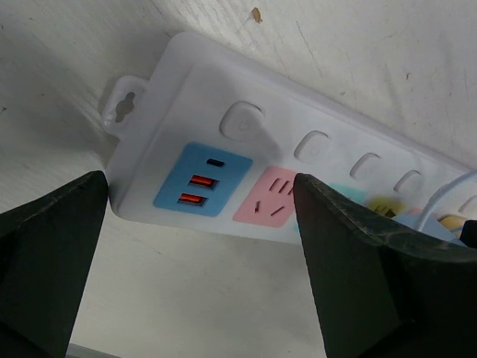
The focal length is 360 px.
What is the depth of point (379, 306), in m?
0.073
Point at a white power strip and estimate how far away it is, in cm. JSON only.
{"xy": [217, 134], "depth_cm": 13.7}
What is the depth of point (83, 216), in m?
0.123
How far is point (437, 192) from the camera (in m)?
0.220
